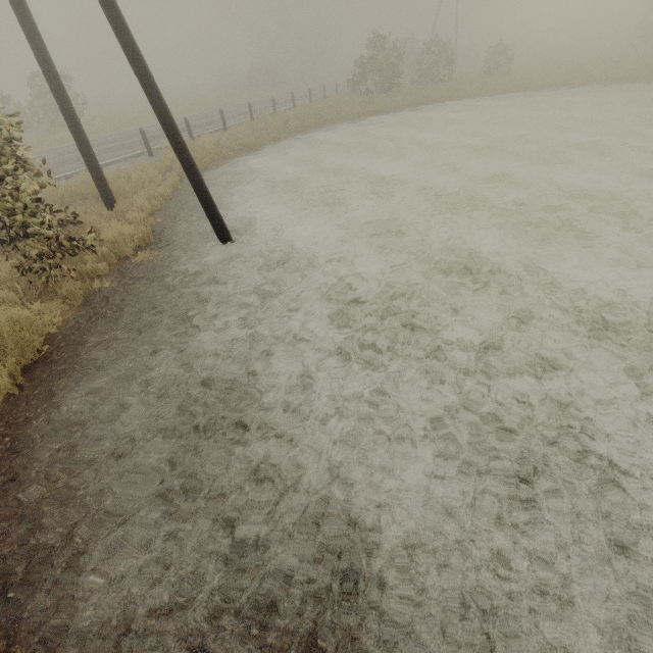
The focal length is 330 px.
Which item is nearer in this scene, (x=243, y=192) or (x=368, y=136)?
(x=243, y=192)

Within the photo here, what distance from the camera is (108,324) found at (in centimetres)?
498

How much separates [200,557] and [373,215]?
7238 millimetres

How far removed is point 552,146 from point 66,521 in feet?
51.9

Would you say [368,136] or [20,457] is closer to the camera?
[20,457]

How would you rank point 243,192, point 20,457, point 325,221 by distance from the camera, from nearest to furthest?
point 20,457 → point 325,221 → point 243,192

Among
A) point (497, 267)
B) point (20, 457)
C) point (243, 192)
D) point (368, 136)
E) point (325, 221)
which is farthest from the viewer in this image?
point (368, 136)

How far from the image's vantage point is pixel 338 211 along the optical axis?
8156 mm

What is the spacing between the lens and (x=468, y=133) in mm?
14359

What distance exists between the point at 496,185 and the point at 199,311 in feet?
28.0

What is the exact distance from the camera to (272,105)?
67.0ft

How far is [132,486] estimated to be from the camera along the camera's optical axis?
9.94ft

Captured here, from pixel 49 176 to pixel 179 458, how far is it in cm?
556

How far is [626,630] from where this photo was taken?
212cm

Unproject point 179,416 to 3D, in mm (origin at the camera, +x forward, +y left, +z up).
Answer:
(3605, 1628, -997)

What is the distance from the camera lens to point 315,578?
2416mm

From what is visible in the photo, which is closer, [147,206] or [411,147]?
[147,206]

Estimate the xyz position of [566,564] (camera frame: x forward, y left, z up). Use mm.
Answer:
(2402, -1768, -1753)

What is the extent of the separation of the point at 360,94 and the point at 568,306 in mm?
25207

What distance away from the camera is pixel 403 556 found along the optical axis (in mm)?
2494

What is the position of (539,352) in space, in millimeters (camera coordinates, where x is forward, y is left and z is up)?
(4082, -2660, -325)
